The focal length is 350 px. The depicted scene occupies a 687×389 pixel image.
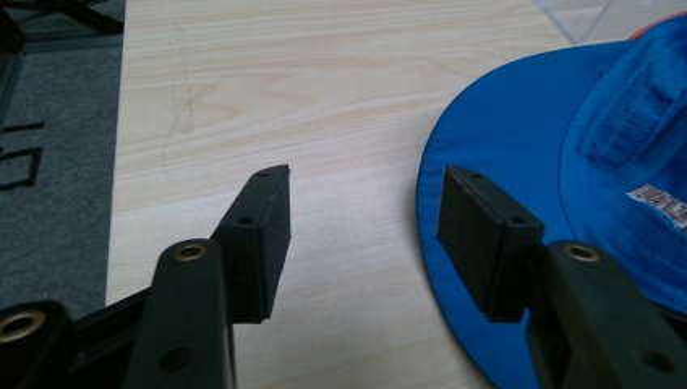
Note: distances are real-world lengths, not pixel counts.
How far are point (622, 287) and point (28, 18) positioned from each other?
1661 millimetres

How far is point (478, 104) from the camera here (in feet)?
0.497

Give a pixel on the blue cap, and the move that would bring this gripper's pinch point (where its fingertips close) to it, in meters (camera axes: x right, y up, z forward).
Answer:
(559, 162), offset (0.095, 0.010, 0.054)

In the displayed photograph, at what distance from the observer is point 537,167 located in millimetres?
160

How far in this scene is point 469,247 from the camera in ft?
0.295

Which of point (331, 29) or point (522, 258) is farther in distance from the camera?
point (331, 29)

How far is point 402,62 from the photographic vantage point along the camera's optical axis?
21.4 cm

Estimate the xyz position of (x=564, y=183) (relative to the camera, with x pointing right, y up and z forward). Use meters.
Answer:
(0.102, 0.005, 0.161)

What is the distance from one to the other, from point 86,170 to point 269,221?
1.032 meters

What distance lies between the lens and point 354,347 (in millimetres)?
133

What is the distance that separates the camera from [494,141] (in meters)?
0.156

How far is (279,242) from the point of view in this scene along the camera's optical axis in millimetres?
91

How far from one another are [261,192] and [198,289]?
3.5 cm

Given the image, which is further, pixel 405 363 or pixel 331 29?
pixel 331 29

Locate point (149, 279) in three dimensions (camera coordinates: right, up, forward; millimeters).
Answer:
(-78, -34, 141)

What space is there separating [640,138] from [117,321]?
0.200m

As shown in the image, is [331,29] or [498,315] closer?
[498,315]

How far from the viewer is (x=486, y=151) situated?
155mm
